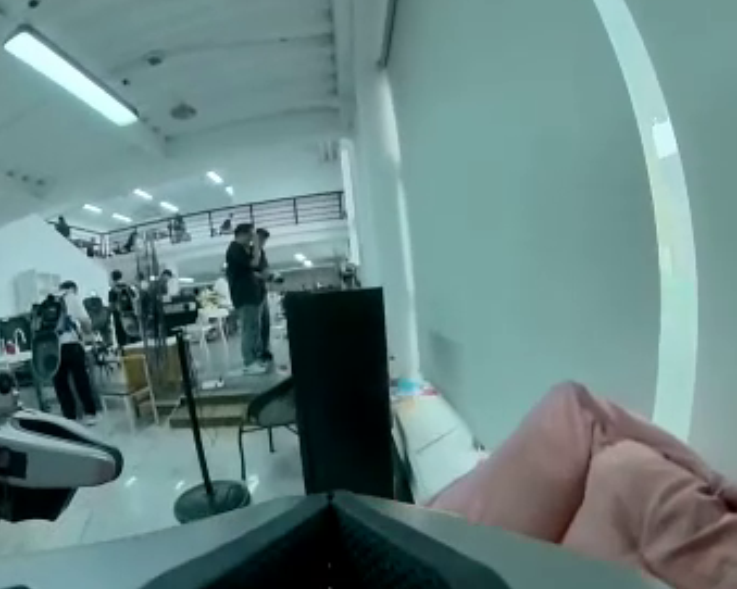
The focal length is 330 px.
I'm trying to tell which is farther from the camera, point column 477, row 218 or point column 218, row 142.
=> Point column 218, row 142 is farther.
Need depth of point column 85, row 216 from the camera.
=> Close to 377 cm.
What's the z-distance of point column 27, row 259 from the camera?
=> Maybe 322 cm.
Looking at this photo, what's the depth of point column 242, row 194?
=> I'd estimate 398 cm.
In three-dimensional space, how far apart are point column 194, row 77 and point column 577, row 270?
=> It comes to 302 cm.
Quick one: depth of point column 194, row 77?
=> About 225 cm from the camera.
